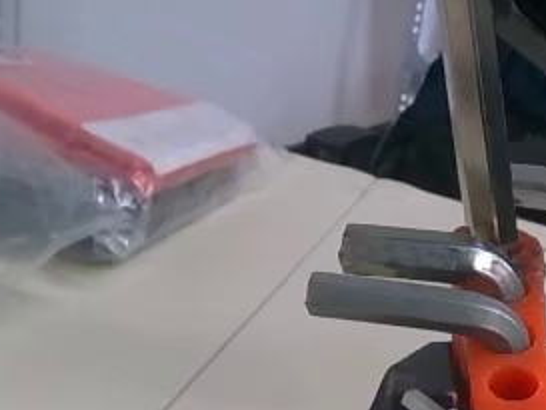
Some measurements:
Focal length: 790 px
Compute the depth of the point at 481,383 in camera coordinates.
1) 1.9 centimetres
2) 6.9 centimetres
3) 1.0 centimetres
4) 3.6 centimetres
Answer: 2) 6.9 centimetres
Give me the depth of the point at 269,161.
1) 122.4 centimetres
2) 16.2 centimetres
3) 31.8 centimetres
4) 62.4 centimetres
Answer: 4) 62.4 centimetres
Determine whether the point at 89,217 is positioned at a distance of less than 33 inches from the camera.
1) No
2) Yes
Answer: 2) Yes
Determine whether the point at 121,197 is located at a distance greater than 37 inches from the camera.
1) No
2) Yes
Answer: 1) No
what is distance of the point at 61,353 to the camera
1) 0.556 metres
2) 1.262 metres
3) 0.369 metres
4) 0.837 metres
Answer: 3) 0.369 metres
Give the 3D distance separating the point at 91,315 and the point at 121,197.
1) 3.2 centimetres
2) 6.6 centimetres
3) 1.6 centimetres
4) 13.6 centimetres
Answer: 2) 6.6 centimetres
